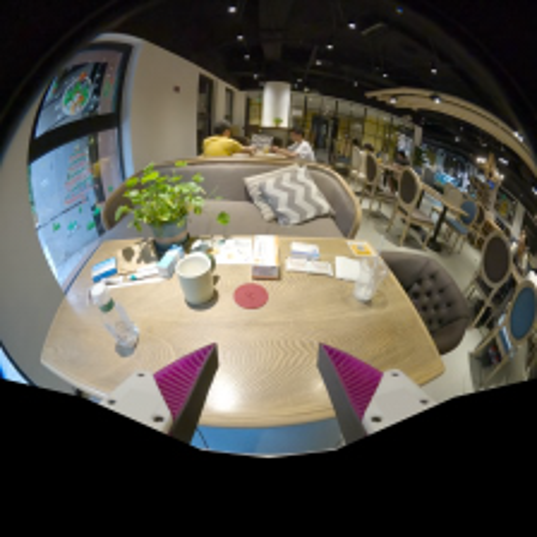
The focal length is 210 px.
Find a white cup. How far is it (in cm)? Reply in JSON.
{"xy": [197, 276], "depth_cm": 44.5}
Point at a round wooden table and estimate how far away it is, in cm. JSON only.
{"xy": [264, 341], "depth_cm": 43.4}
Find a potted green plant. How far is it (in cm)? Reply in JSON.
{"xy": [164, 204], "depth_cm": 55.1}
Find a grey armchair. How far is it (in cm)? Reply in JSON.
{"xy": [444, 293], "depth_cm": 69.6}
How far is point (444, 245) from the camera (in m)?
2.479
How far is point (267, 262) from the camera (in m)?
0.570
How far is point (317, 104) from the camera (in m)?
4.546
